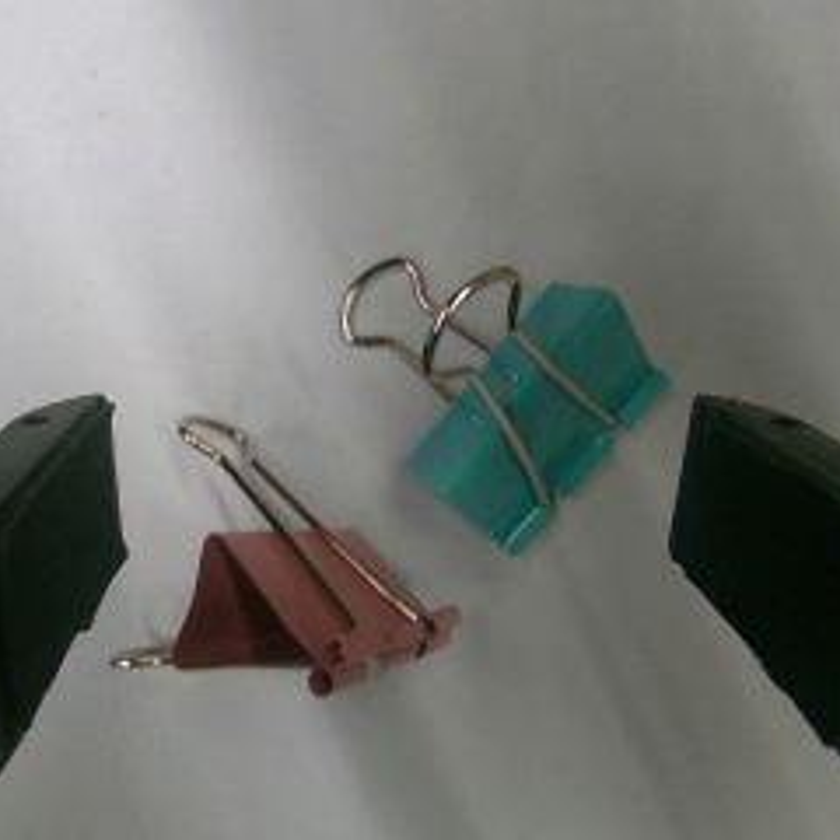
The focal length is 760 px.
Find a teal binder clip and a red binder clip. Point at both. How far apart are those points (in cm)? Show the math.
Teal binder clip: at (565, 386), depth ≈ 12.1 cm
Red binder clip: at (302, 603), depth ≈ 10.3 cm
Difference in the image plane ≈ 5.1 cm
Depth difference = 12.1 - 10.3 = 1.8 cm
Distance = sqrt(difference in the image plane^2 + depth difference^2) = sqrt(5.1^2 + 1.8^2) = 5.4 cm
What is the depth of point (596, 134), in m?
0.14
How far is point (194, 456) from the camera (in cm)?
14.2
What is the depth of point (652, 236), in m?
0.14
